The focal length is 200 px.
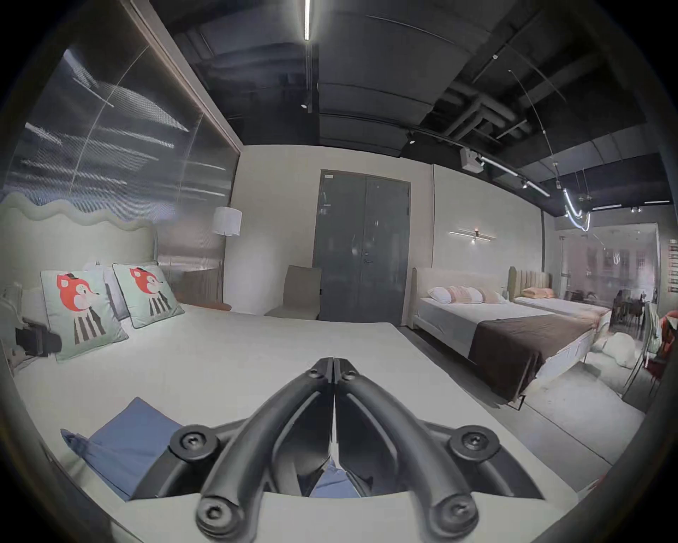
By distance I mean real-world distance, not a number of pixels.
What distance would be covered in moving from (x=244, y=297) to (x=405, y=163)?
335.8cm

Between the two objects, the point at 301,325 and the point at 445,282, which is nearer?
the point at 301,325

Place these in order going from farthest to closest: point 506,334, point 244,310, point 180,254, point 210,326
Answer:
1. point 244,310
2. point 180,254
3. point 506,334
4. point 210,326

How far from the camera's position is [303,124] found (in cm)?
275.2

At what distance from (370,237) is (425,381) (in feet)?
8.23

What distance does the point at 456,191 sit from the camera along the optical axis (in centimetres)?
302.7

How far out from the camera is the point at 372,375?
677 millimetres

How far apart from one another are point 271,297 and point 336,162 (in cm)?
229.0

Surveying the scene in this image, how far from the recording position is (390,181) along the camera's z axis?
294.4 centimetres

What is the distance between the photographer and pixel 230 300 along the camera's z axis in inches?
106.91

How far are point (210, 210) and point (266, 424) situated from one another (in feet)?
9.50

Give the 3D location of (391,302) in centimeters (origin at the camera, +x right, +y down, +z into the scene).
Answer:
(82.4, 47.0, 304.7)

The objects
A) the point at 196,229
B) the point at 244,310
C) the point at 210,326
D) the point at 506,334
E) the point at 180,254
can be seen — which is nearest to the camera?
the point at 210,326

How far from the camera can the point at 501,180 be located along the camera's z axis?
9.780 feet

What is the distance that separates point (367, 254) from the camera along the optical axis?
2964mm

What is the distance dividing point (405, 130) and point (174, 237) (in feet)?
10.04

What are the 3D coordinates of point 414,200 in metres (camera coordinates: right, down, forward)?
(1.233, -1.173, 2.993)

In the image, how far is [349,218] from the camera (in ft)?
9.55

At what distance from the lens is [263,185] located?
275.4cm

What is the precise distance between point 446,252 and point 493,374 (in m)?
2.29

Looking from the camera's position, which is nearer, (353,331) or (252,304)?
(353,331)

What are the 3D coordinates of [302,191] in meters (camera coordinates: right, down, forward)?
(-0.548, -1.210, 2.821)

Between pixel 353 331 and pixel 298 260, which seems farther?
pixel 298 260
